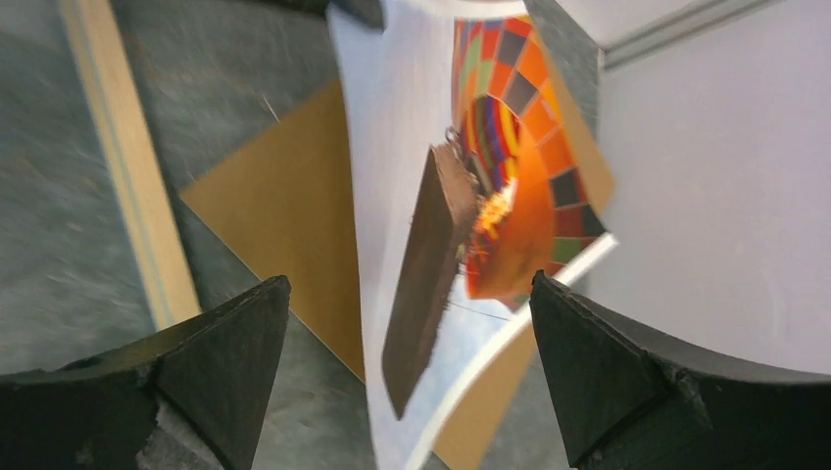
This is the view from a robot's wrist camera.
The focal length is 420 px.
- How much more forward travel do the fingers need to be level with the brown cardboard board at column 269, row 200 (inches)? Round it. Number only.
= 4
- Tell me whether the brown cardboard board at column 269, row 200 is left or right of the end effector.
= left
